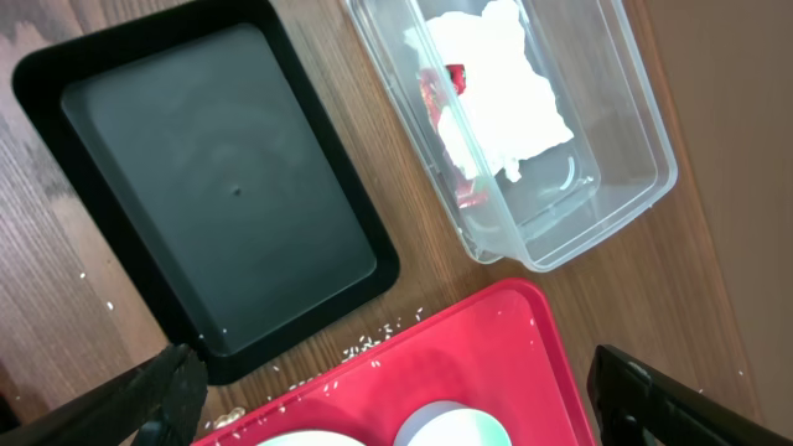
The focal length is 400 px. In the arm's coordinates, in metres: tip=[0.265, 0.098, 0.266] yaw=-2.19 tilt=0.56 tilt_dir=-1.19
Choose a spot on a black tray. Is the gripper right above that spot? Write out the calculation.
Black tray: at (171, 104)
Where the gripper would land: (295, 262)
Error right in the picture ~ -0.101 m
Error up in the picture ~ 0.132 m
Picture right, in the arm's axes = (cos(yaw), sin(yaw)) = (cos(-2.19), sin(-2.19)) = (-0.580, -0.814)
Picture up, in the arm's axes = (-sin(yaw), cos(yaw)) = (0.814, -0.580)
Move = error right * picture right + error up * picture up = -0.101 * (-0.580, -0.814) + 0.132 * (0.814, -0.580) = (0.166, 0.006) m
Goal = tip + move = (0.265, 0.098) + (0.166, 0.006) = (0.431, 0.104) m
Distance to move = sqrt(0.166**2 + 0.006**2) = 0.166 m
Lined up (within 0.02 m)? 0.166 >= 0.02, so no
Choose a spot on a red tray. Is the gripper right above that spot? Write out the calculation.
Red tray: at (480, 358)
Where the gripper would land: (295, 262)
Error right in the picture ~ 0.190 m
Error up in the picture ~ -0.104 m
Picture right, in the arm's axes = (cos(yaw), sin(yaw)) = (cos(-2.19), sin(-2.19)) = (-0.580, -0.814)
Picture up, in the arm's axes = (-sin(yaw), cos(yaw)) = (0.814, -0.580)
Move = error right * picture right + error up * picture up = 0.190 * (-0.580, -0.814) + (-0.104) * (0.814, -0.580) = (-0.195, -0.094) m
Goal = tip + move = (0.265, 0.098) + (-0.195, -0.094) = (0.070, 0.004) m
Distance to move = sqrt((-0.195)**2 + (-0.094)**2) = 0.216 m
Lined up (within 0.02 m)? 0.216 >= 0.02, so no
